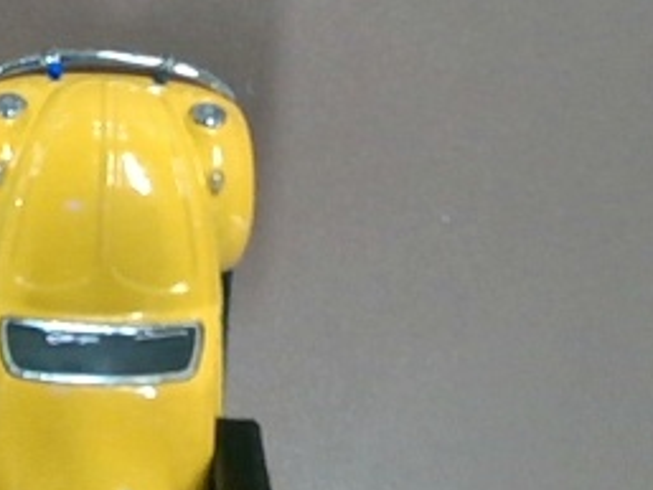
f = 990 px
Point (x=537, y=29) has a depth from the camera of seventeen centimetres.
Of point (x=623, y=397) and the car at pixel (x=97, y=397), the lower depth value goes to the car at pixel (x=97, y=397).
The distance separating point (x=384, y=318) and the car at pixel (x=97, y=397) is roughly six centimetres.
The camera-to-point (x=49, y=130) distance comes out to fourteen centimetres.
